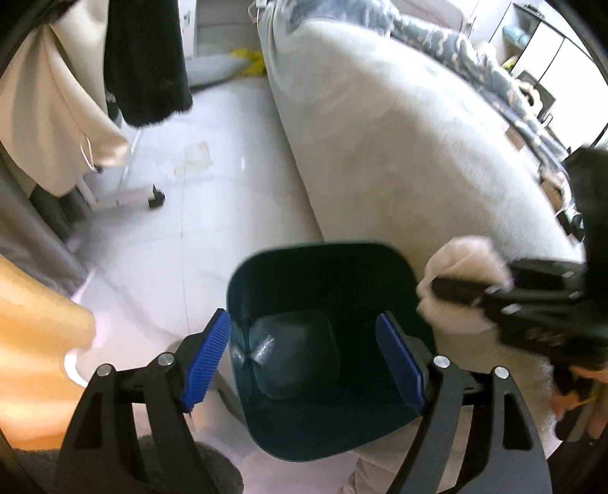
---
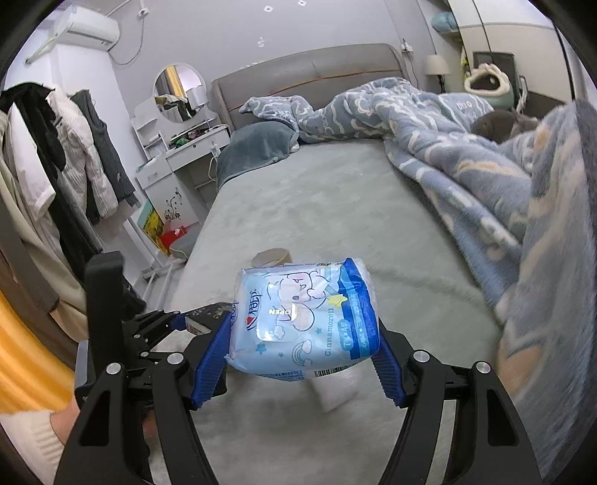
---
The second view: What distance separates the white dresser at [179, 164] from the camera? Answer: 1400 millimetres
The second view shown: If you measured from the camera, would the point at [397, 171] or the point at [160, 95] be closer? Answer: The point at [397, 171]
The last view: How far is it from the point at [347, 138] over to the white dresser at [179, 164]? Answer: 1199 millimetres
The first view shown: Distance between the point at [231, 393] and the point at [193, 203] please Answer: 483 millimetres
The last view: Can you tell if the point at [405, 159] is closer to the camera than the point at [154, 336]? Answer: Nope
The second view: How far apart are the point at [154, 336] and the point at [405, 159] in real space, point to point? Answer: 525 millimetres
